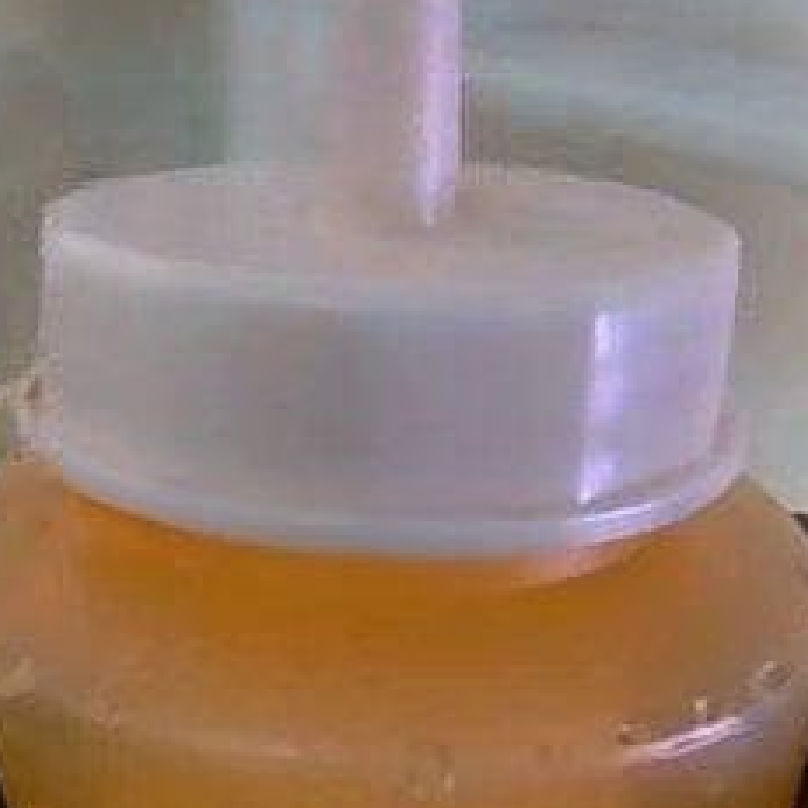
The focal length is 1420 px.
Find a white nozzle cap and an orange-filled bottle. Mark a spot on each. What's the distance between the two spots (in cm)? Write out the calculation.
White nozzle cap: at (501, 383), depth ≈ 5.8 cm
Orange-filled bottle: at (383, 631), depth ≈ 6.2 cm
Difference across the image ≈ 1.1 cm
Depth difference = 6.2 - 5.8 = 0.4 cm
Total distance = √(difference across the image² + depth difference²) = √(1.1² + 0.4²) = 1.2 cm
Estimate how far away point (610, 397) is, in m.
0.060
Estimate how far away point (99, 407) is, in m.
0.065
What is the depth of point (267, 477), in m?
0.061
